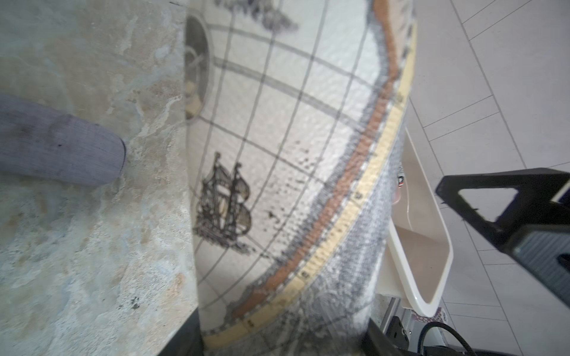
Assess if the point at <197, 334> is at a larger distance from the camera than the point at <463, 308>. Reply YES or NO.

NO.

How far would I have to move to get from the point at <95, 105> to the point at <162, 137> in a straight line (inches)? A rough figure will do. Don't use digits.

Three inches.

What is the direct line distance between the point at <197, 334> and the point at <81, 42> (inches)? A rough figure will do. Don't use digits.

Thirteen inches.

